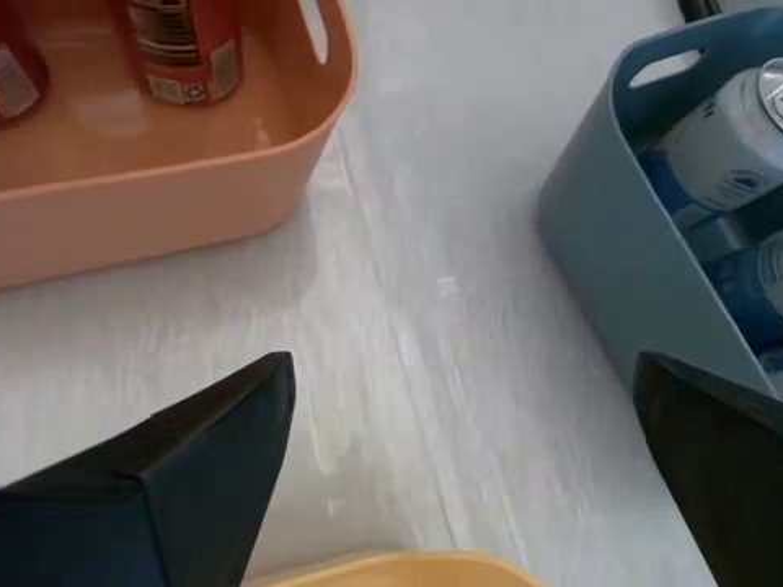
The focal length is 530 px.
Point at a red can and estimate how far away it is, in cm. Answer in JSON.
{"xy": [183, 33], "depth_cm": 26.7}
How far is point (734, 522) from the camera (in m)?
0.081
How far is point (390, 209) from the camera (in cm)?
34.5
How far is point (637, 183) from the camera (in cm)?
25.2
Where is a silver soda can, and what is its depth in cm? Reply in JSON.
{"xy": [747, 141], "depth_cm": 28.1}
